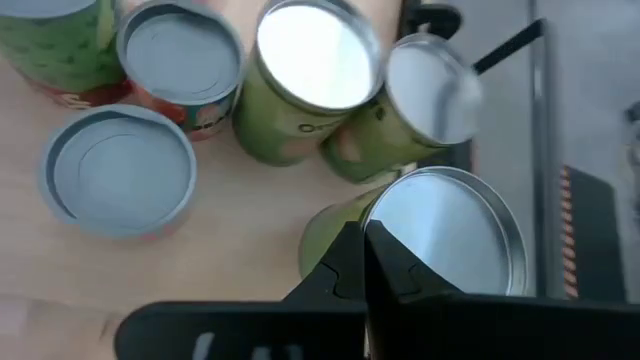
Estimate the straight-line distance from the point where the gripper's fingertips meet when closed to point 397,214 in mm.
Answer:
22

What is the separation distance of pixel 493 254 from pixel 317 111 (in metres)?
0.103

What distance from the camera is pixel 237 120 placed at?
0.221 metres

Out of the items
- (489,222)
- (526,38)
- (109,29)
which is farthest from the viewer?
(526,38)

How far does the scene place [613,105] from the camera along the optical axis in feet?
7.795

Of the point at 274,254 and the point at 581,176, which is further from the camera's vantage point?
the point at 581,176

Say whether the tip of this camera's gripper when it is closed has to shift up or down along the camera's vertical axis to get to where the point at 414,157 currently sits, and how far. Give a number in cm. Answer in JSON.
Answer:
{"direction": "up", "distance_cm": 3.4}

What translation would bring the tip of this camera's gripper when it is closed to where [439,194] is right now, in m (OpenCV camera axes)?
(0.035, -0.014, 0.020)

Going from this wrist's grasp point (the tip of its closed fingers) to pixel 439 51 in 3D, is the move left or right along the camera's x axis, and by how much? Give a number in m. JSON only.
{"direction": "right", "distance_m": 0.060}

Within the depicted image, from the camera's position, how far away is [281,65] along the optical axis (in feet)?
0.519

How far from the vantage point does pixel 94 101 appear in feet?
0.636

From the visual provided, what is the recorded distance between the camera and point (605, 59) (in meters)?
2.484

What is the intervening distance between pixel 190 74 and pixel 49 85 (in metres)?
0.074

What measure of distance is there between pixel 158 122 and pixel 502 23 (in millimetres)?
2473

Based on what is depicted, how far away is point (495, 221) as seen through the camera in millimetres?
136

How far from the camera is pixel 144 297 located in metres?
0.196

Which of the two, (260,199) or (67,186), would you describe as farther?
(260,199)

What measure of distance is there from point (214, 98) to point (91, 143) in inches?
2.52

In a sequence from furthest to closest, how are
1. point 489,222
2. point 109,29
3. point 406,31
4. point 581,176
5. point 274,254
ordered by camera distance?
point 581,176, point 406,31, point 274,254, point 109,29, point 489,222

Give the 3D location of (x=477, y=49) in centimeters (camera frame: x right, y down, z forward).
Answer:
(90.2, -79.4, 191.1)

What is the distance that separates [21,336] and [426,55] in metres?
0.290

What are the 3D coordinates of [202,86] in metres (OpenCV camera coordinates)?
(-0.070, -0.055, 0.184)

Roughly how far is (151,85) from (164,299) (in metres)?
0.128

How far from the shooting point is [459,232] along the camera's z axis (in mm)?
129

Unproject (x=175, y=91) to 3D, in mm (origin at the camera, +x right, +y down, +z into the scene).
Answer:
(-82, -50, 176)

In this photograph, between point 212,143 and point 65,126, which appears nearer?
point 65,126

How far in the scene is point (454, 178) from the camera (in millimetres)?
133
